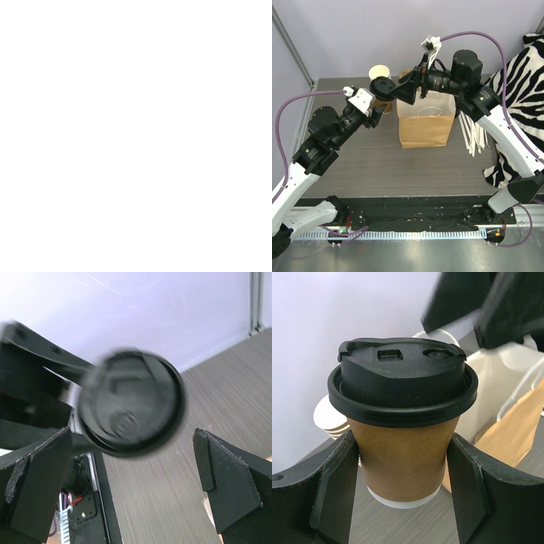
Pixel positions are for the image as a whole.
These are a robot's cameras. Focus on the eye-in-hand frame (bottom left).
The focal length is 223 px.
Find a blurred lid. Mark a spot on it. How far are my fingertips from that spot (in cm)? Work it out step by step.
Where the fingertips would meet: at (132, 434), depth ≈ 14.9 cm
Blurred lid: at (130, 402), depth ≈ 16.2 cm
Ahead = object depth − fingertip depth = 16.2 − 14.9 = 1.3 cm
Right of the fingertips ≈ -0.2 cm
Down from the fingertips ≈ -2.2 cm
Distance = √(ahead² + right² + down²) = √(1.3² + (-0.2)² + (-2.2)²) = 2.6 cm
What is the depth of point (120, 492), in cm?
61.2
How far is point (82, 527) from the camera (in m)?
0.588
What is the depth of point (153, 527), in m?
0.526
